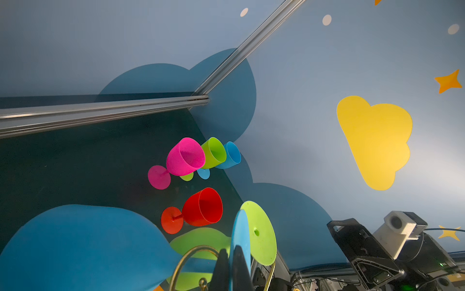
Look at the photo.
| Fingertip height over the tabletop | 36.8 cm |
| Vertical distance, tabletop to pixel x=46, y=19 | 21.6 cm |
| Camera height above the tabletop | 43.6 cm |
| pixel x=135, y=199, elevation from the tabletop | 0.0 cm |
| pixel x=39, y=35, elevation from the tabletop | 18.9 cm |
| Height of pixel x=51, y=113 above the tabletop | 7.6 cm |
